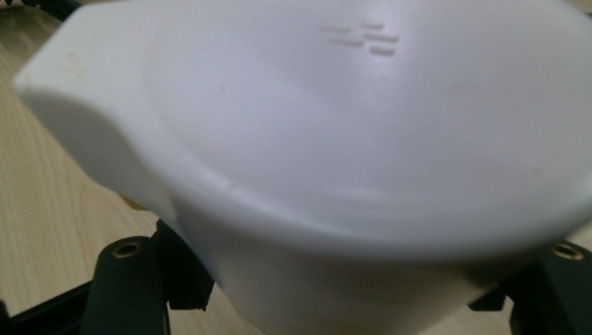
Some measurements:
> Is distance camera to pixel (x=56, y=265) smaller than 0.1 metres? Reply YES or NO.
NO.
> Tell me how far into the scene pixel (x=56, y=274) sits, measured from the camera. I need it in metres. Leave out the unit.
0.183
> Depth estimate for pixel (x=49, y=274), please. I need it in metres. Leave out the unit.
0.182
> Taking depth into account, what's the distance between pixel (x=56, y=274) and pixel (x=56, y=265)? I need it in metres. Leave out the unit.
0.006
